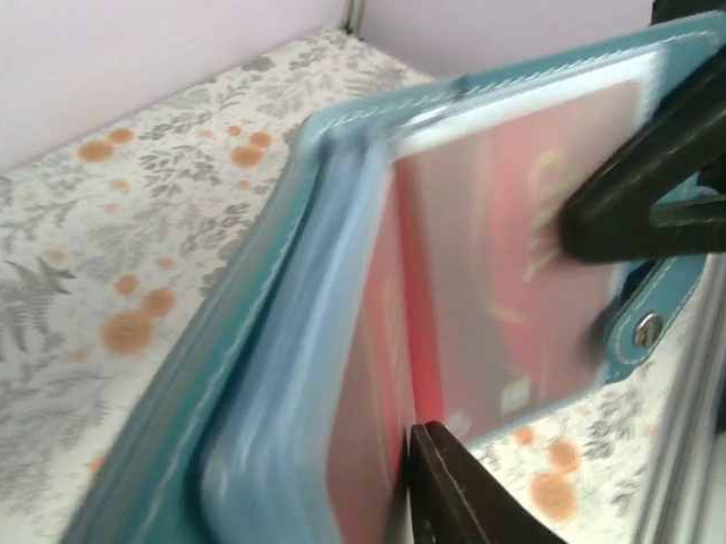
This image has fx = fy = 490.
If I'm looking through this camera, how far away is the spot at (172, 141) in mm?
610 mm
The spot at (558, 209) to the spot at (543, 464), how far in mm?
403 mm
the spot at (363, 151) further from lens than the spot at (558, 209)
no
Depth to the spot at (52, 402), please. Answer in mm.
387 mm
